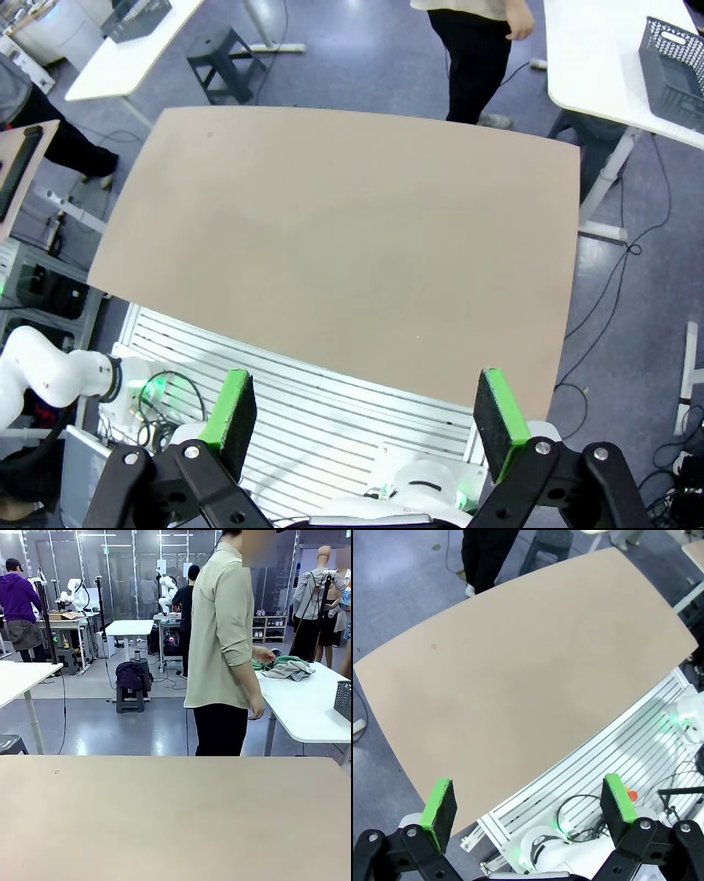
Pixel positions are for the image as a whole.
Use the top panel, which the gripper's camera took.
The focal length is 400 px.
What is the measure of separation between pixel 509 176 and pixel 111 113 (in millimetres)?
3067

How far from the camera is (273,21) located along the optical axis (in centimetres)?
249.4

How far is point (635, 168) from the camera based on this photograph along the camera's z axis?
1.589 meters

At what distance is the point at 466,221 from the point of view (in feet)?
2.571

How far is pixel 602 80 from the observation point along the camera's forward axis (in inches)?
32.35

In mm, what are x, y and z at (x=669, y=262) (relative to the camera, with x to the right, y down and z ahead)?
(1451, -37, 1429)

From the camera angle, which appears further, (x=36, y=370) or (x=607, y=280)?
(x=607, y=280)

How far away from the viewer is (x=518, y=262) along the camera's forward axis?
0.735 meters

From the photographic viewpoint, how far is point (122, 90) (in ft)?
4.062

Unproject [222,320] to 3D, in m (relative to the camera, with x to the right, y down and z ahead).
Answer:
(-0.285, 0.107, 0.835)

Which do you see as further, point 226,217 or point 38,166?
point 38,166

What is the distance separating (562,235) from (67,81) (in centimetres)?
433.4

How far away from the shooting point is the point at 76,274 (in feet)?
5.839

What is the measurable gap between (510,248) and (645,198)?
1384 millimetres

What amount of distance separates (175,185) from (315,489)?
84.9cm

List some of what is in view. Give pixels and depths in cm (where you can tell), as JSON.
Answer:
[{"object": "white bench", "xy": [595, 66], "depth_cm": 83.9}, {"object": "tan bench", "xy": [331, 243], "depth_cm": 83.3}, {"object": "basket", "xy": [673, 60]}, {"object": "person", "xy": [479, 45], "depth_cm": 106.1}]

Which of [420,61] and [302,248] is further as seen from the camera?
[420,61]

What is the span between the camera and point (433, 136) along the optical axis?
861 mm
